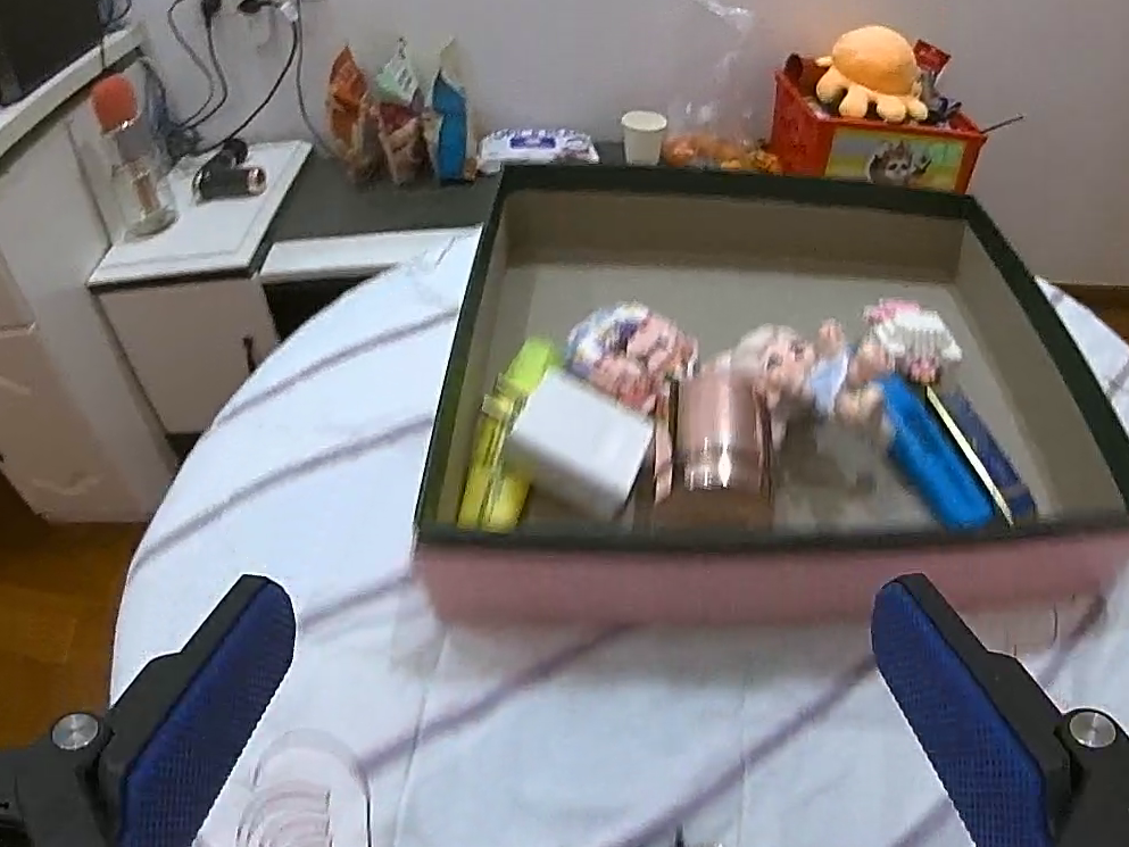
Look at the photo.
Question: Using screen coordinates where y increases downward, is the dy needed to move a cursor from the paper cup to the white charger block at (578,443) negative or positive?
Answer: positive

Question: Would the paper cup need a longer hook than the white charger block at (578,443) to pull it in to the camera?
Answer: yes

